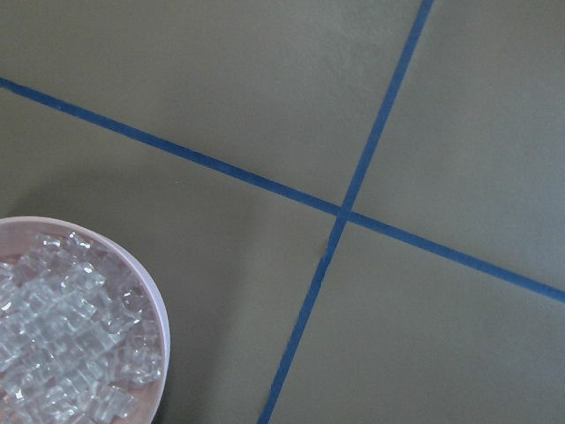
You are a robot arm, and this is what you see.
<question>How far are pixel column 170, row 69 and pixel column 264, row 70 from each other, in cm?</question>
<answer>8.9 cm.</answer>
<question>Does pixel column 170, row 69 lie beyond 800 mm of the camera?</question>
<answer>No.</answer>
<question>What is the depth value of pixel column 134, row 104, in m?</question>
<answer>0.389 m.</answer>
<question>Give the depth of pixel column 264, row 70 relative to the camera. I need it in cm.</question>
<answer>39.0 cm.</answer>
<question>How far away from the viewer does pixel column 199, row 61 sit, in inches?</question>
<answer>15.4 in.</answer>
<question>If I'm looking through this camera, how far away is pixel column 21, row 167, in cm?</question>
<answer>38.8 cm.</answer>
